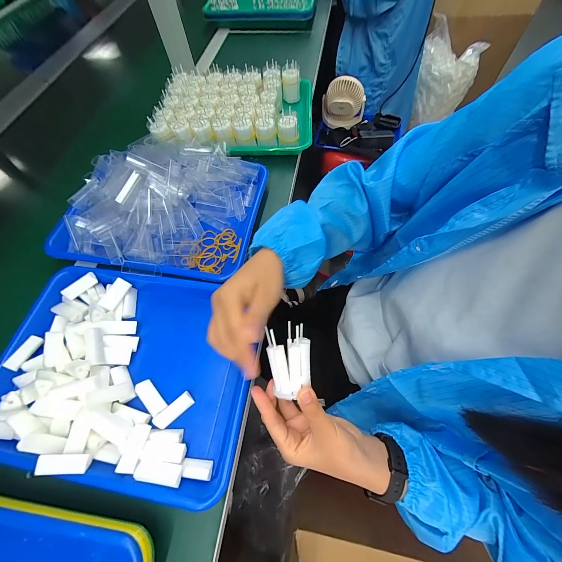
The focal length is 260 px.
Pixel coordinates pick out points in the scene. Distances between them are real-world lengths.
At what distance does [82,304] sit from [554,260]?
1.734ft

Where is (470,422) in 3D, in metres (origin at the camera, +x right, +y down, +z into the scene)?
(0.164, 0.123, 0.222)

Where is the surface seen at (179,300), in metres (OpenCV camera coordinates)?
(-0.152, 0.029, 0.387)

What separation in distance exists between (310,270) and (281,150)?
315mm

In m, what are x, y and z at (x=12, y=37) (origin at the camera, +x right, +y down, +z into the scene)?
(-1.170, -1.062, 1.123)

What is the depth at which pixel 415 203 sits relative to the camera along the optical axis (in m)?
0.320

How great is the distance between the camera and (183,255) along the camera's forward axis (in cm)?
41.7

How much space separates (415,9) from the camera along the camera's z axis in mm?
861

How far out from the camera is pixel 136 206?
1.359 feet

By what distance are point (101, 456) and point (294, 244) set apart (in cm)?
32.5

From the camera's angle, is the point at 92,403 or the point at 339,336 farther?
the point at 339,336

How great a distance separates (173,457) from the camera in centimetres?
28.5

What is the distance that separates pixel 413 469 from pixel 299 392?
0.157 metres

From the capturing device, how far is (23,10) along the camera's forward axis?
1.045 metres

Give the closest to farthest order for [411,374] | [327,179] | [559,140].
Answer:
[559,140]
[411,374]
[327,179]

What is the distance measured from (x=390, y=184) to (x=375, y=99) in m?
1.013

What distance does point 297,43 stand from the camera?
2.423ft

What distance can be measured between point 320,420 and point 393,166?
306 mm

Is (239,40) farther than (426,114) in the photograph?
No

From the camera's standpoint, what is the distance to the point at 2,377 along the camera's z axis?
1.096ft

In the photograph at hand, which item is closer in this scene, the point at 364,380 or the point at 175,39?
the point at 364,380

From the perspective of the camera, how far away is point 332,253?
1.273 feet

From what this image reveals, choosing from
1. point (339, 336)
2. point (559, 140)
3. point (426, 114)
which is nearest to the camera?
point (559, 140)
